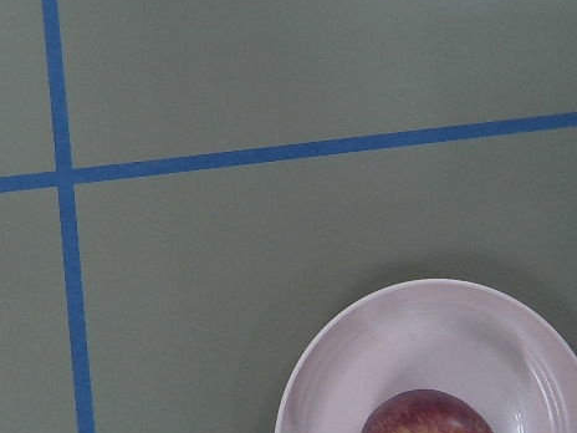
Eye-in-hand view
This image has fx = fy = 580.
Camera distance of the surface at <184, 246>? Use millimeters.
373 mm
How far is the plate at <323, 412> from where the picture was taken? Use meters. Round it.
0.36 m
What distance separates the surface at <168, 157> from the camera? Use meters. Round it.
0.38 m
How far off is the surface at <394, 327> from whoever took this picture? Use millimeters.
369 mm
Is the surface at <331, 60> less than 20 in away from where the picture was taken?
yes
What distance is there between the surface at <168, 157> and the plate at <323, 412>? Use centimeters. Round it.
19 cm
